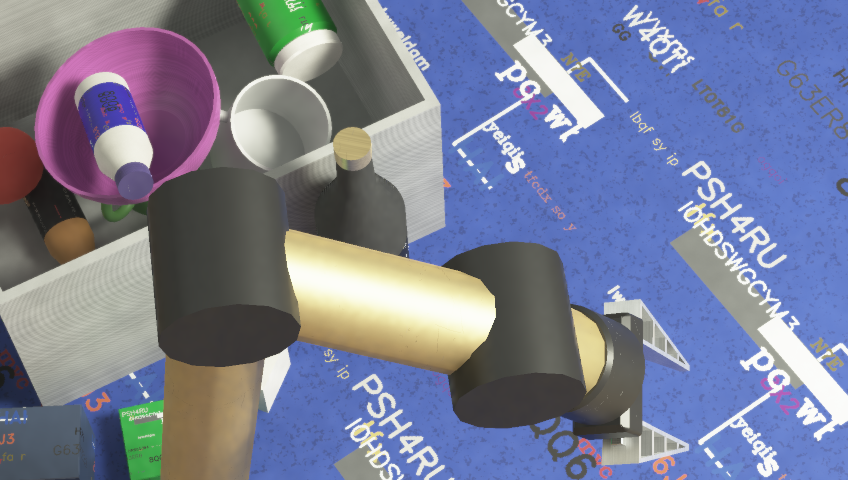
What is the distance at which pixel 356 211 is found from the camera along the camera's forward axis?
177.8 centimetres

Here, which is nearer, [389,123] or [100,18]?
[389,123]

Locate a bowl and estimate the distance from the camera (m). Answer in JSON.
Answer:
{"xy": [160, 101], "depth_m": 1.939}

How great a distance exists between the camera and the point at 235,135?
1.909m

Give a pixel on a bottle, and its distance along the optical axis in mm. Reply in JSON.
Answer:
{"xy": [116, 133], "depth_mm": 1831}

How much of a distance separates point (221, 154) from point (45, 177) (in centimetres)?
17.5

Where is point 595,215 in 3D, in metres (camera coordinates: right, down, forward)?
(0.158, -0.023, 2.026)

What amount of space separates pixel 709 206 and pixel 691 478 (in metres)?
0.270

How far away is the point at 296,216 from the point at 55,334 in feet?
0.741

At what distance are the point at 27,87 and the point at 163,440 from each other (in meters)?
0.658

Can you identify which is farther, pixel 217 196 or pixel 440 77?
pixel 440 77

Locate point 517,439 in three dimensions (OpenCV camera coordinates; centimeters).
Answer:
(8.2, 17.5, 192.6)

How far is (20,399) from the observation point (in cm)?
195.7

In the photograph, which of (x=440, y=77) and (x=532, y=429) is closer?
(x=532, y=429)

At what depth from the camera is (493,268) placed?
134.2cm

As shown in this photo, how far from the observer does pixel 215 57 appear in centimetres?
211.3

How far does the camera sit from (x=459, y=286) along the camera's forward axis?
4.346 feet

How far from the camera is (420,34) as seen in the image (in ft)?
6.963

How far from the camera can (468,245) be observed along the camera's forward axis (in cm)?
201.5
